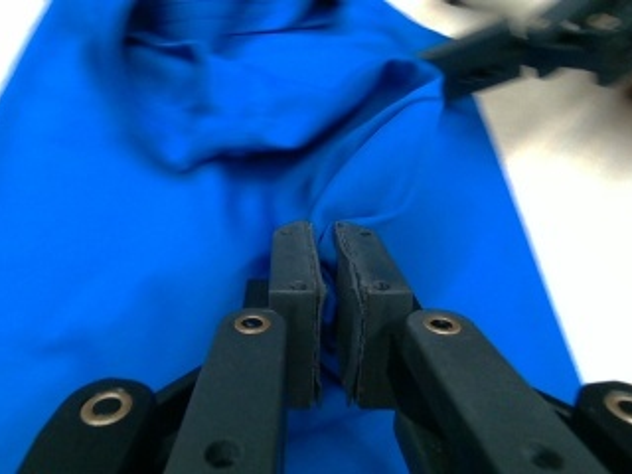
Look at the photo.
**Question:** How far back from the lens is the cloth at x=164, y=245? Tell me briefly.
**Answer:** That's 0.120 m.

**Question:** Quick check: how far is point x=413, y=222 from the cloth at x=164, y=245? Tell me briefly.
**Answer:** Around 0.084 m.

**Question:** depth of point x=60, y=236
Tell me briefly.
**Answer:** I'd estimate 0.119 m.

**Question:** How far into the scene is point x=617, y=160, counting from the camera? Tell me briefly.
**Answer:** Roughly 0.191 m.

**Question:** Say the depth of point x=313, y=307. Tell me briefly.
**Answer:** 0.080 m.

